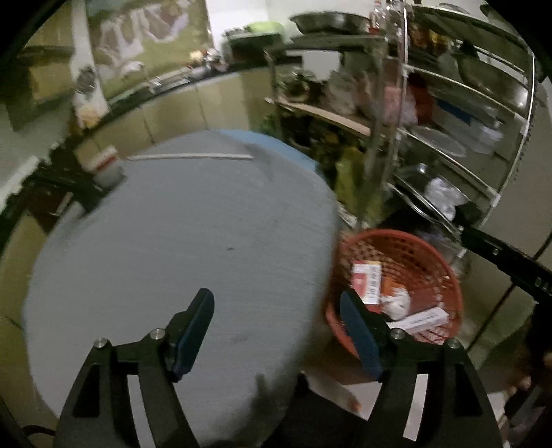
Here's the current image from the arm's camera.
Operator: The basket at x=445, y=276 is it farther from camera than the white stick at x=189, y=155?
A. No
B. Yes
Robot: A. No
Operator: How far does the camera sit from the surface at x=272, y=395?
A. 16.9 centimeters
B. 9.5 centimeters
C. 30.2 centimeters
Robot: A. 16.9 centimeters
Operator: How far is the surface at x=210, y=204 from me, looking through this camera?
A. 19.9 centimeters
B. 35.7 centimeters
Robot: B. 35.7 centimeters
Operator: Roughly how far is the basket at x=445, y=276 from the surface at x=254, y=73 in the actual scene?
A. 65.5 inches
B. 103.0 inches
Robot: A. 65.5 inches
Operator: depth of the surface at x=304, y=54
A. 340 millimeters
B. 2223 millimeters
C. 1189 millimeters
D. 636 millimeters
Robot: C. 1189 millimeters
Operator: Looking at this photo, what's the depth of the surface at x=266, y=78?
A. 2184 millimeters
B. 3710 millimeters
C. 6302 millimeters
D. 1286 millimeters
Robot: D. 1286 millimeters
